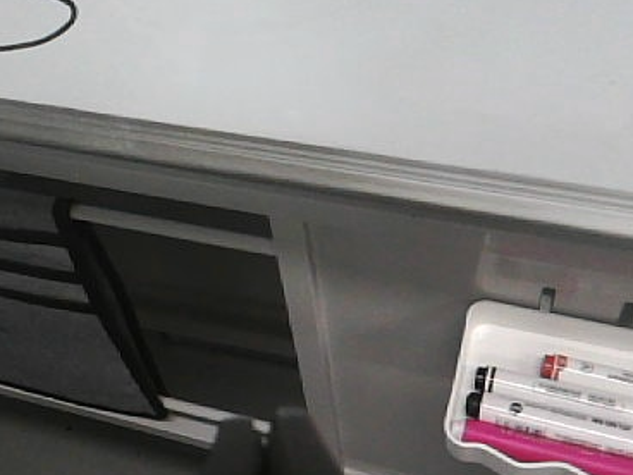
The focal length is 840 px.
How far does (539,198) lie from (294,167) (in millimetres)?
101

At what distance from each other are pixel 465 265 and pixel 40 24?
0.796 ft

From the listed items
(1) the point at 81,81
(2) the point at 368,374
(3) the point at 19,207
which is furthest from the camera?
(2) the point at 368,374

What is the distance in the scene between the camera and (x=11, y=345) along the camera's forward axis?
681 mm

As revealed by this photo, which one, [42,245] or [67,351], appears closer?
[42,245]

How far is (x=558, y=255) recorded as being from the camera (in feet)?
1.26

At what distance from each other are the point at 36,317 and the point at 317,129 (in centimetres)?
35.1

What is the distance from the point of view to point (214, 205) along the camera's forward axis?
1.482 ft

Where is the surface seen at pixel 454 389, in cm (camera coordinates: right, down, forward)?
(7.3, 8.0, 44.8)

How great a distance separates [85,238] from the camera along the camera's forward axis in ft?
1.74

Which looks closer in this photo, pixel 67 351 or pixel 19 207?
pixel 19 207

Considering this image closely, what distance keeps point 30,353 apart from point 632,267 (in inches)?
19.47

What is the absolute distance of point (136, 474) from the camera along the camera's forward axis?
1.17m

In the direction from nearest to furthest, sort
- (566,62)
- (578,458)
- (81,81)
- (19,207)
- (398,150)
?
1. (566,62)
2. (398,150)
3. (81,81)
4. (578,458)
5. (19,207)

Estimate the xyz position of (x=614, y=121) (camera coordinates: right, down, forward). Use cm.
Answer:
(11.2, -4.4, 32.7)

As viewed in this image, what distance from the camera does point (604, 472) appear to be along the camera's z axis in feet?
1.39

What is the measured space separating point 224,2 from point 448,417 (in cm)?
23.6

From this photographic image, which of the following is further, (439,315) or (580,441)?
(439,315)

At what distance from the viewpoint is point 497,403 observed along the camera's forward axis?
0.45 metres

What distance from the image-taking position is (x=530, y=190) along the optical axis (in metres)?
0.34

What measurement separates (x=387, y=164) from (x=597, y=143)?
0.267 feet

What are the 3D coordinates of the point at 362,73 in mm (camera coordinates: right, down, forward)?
(19, -67, 347)

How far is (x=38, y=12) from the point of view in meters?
0.38
